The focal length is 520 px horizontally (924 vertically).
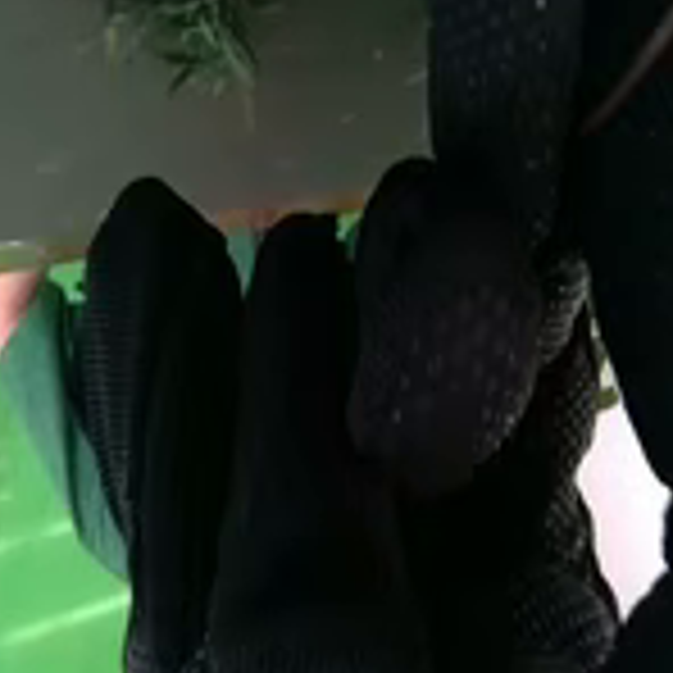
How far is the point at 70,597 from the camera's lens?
116.8 cm

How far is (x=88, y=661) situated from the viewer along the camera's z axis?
1200 mm

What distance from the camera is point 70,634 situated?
3.863 feet

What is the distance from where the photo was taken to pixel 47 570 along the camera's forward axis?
114.4cm

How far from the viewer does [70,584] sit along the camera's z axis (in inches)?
45.88

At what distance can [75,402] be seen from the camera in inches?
25.82

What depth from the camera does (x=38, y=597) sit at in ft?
3.749

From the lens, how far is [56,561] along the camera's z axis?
1149mm
